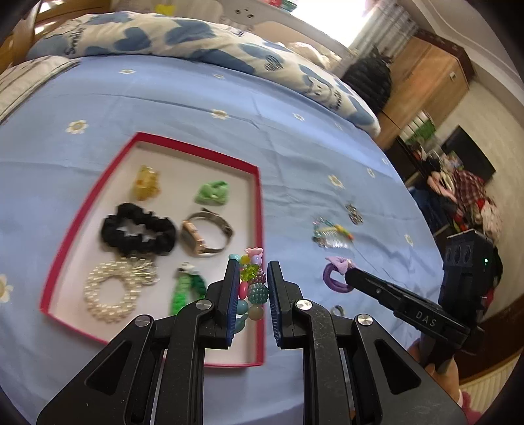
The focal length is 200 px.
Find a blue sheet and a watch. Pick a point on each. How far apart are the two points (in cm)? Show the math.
Blue sheet: pixel (297, 142), depth ≈ 50.7 cm
Watch: pixel (190, 235), depth ≈ 21.2 cm
Gap in the image plane ≈ 28.7 cm
Depth gap = 50.7 − 21.2 = 29.5 cm
Total distance = √(gap in the image plane² + depth gap²) = √(28.7² + 29.5²) = 41.2 cm
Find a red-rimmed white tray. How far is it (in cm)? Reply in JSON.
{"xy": [184, 165], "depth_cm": 29.6}
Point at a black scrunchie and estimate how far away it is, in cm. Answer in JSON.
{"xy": [115, 238], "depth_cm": 16.9}
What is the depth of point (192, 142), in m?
0.335
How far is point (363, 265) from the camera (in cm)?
33.5
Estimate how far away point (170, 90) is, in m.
0.414
